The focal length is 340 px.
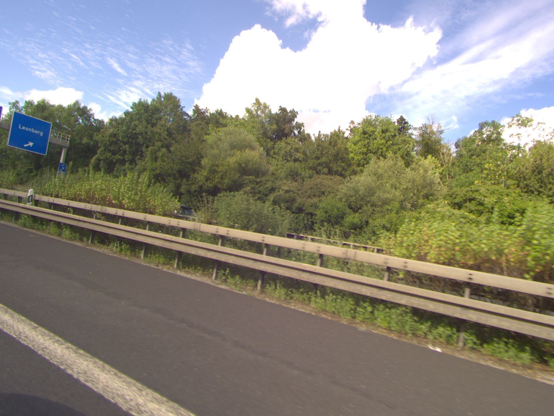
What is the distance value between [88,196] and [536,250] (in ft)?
39.6

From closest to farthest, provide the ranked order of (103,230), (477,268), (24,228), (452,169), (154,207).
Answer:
(477,268) → (103,230) → (154,207) → (24,228) → (452,169)

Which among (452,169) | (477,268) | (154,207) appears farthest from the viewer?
(452,169)

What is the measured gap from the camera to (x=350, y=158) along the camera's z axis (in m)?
43.9

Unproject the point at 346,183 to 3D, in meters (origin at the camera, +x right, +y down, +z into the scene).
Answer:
(6.98, -2.39, 34.17)

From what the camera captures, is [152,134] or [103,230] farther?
[152,134]

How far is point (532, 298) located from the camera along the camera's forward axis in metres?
5.44

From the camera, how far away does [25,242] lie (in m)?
9.03

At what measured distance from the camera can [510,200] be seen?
68.6 feet

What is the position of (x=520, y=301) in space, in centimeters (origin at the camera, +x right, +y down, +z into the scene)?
(441, 162, 592)

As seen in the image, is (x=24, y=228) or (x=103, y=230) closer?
(x=103, y=230)

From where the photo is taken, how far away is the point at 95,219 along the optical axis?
11.1 metres

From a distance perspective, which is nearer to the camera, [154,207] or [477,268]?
[477,268]

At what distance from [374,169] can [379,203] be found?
15.7 feet

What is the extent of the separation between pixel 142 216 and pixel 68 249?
1.87 meters

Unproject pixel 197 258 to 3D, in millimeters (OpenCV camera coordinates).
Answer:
(-2135, 1298, 9290)

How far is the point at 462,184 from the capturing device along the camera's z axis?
29.3 m

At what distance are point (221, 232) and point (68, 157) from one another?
57702 millimetres

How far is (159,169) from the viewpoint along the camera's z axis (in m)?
39.2

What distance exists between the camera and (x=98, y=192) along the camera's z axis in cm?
1111

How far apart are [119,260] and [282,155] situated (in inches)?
2057

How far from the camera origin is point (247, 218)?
8.48 m

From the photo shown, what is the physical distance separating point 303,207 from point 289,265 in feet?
70.2
